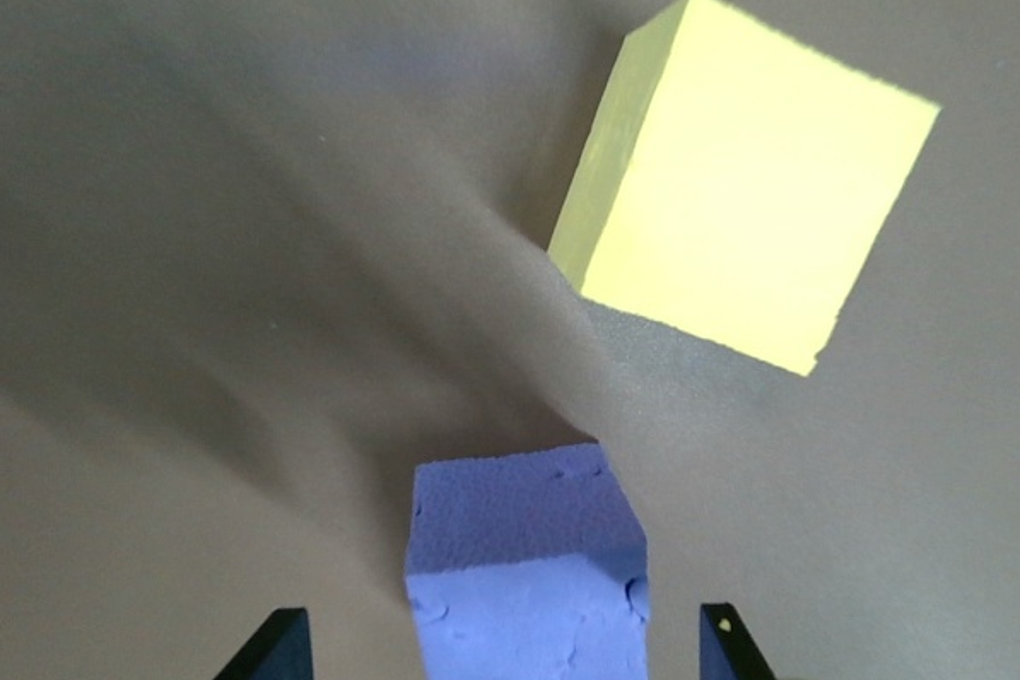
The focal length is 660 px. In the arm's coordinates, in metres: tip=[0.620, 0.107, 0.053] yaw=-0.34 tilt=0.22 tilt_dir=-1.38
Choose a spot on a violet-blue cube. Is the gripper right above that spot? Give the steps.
Violet-blue cube: at (532, 602)
Going straight down, the gripper lands at: (507, 614)
Gap right in the image ≈ 0.006 m
Gap up in the image ≈ 0.004 m
Image right, in the arm's axes = (cos(yaw), sin(yaw)) = (cos(-0.34), sin(-0.34)) = (0.943, -0.333)
Image up, in the arm's axes = (-sin(yaw), cos(yaw)) = (0.333, 0.943)
Move = gap right × image right + gap up × image up = 0.006 × (0.943, -0.333) + 0.004 × (0.333, 0.943) = (0.007, 0.002) m
Goal = tip + move = (0.620, 0.107) + (0.007, 0.002) = (0.627, 0.109) m
Distance to move = √(0.007² + 0.002²) = 0.007 m
Lined up (within 0.02 m)? 0.007 < 0.02, so yes
